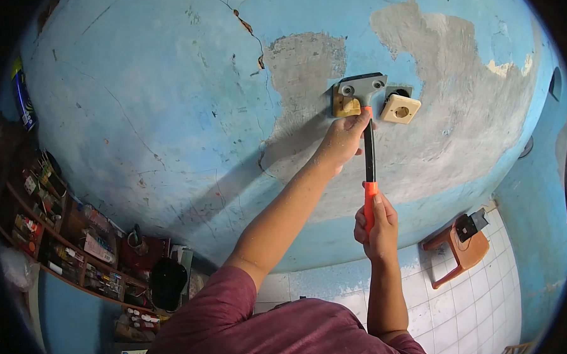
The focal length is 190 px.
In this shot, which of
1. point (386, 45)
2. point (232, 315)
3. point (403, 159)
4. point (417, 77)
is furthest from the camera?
point (403, 159)

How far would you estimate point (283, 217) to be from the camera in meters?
0.32

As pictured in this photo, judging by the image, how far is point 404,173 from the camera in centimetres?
57.5

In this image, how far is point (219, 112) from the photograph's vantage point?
0.37 meters

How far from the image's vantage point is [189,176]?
507mm

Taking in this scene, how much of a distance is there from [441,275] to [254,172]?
6.206 ft

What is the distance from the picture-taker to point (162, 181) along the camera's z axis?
1.680 ft

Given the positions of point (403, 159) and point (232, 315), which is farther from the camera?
point (403, 159)

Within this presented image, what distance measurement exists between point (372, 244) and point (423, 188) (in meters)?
0.58

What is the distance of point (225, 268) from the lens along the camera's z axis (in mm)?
295

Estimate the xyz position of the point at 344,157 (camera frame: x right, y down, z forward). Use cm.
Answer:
(9.8, -3.2, 30.1)

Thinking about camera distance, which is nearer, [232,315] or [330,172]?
[232,315]

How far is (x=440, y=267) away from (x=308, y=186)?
1.92 meters

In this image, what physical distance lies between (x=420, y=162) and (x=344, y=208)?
1.101 feet

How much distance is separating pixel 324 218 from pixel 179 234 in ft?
2.17

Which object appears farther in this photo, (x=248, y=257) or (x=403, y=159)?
(x=403, y=159)

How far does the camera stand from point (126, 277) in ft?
1.85

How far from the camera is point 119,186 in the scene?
0.52 metres

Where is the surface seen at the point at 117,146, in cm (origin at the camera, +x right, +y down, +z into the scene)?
(-46.4, -8.8, 38.9)

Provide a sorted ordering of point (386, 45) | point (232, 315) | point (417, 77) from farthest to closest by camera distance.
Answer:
point (417, 77) > point (386, 45) > point (232, 315)

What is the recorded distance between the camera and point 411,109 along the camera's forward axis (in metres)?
0.34

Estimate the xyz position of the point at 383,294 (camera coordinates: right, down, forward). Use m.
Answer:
(0.200, 0.234, 0.298)

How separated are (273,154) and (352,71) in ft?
0.87
